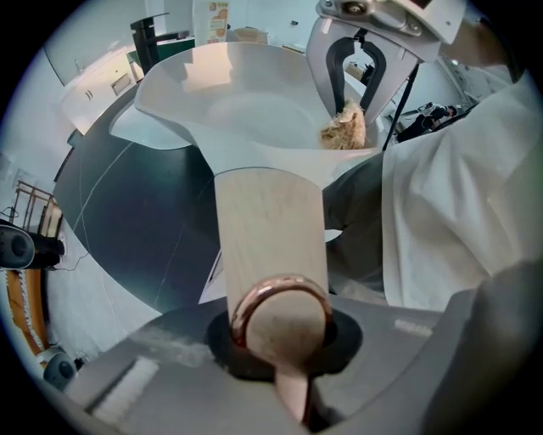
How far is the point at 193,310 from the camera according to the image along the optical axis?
6.1 cm

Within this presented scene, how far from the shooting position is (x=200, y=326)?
1.87 inches

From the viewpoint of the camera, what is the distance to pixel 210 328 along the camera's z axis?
4.8 centimetres

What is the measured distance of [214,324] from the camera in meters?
0.051

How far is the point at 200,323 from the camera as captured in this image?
5.0 cm
